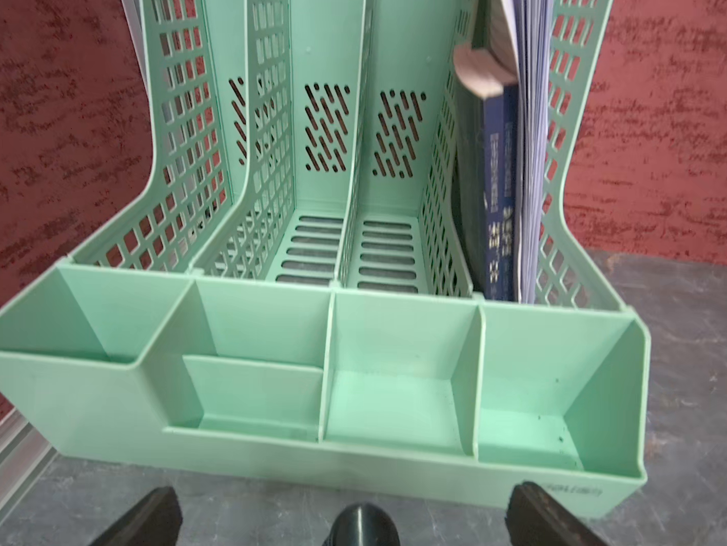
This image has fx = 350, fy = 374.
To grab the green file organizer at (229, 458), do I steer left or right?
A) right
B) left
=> B) left
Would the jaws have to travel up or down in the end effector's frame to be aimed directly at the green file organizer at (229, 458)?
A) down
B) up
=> A) down
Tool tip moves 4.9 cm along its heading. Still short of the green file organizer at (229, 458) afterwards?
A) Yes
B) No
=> A) Yes
